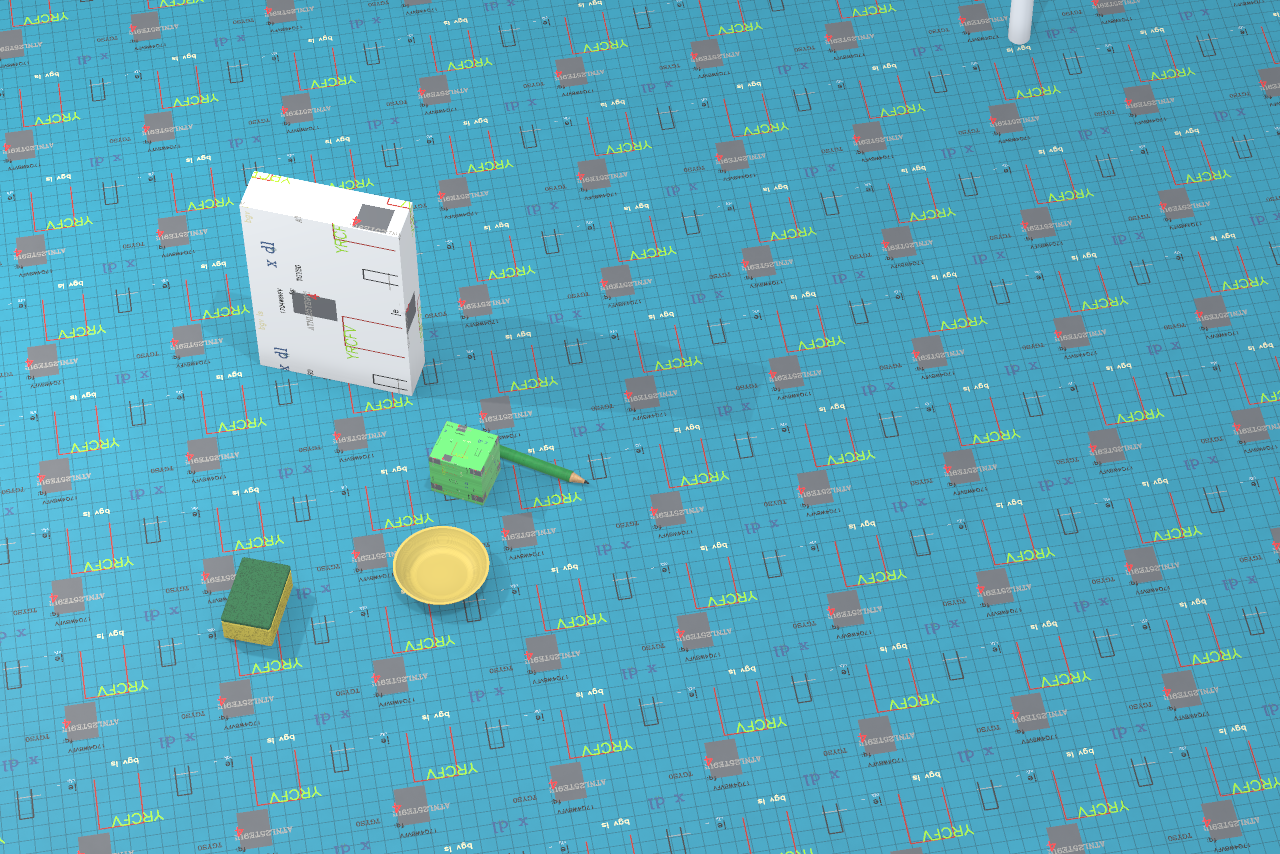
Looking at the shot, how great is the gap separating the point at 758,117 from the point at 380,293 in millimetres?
649

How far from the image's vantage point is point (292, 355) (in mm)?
4766

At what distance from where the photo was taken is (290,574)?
4.577 meters

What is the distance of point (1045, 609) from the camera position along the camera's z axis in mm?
4575

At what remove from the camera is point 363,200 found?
14.990 feet

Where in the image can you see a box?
(464, 463)

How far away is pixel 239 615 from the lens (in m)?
4.530

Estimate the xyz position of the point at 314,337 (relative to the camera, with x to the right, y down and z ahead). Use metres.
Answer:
(-0.383, -0.105, 4.727)

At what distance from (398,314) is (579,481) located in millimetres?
286

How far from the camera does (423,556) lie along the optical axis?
15.157 ft

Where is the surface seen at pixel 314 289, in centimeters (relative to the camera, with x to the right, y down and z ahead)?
(-37.7, -15.9, 465.4)

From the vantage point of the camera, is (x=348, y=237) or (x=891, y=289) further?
(x=891, y=289)

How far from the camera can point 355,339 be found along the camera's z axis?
15.449 feet

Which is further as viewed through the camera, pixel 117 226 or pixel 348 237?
pixel 117 226

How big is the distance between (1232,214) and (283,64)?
1.206 m

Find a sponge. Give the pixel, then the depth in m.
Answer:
(257, 601), 4.542 m

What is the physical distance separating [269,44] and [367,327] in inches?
23.20

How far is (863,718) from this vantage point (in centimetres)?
448.7
